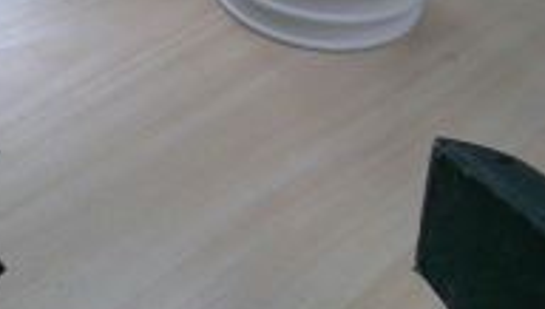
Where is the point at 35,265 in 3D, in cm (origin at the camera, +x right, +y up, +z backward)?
(-6.4, -3.1, -16.0)

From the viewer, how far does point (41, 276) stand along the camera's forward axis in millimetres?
158

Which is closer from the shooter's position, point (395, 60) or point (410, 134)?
point (410, 134)

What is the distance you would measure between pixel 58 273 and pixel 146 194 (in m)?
0.037

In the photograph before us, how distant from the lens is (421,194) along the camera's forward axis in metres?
0.202

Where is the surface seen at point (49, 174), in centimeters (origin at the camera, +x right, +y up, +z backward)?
(-6.9, -0.6, -18.2)

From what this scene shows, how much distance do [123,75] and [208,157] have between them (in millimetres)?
49

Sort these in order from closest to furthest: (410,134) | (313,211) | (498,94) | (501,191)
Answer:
(501,191)
(313,211)
(410,134)
(498,94)

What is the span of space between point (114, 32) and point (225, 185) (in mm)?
86

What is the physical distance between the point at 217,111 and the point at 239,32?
0.048m

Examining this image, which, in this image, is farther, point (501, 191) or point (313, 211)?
point (313, 211)

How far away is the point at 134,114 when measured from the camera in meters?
0.205

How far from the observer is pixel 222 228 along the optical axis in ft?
0.590

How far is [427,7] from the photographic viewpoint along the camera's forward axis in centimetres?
27.7

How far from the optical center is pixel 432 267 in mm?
104

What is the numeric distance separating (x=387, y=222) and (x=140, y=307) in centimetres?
7.8

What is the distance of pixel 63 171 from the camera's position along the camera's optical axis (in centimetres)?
18.3

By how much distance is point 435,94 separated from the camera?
237 mm

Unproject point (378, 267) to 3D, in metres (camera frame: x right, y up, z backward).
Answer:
(0.028, -0.031, -0.180)

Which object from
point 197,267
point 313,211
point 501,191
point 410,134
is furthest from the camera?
point 410,134

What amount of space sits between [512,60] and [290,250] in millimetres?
133

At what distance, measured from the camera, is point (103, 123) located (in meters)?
0.200

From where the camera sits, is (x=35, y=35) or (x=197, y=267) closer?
(x=197, y=267)
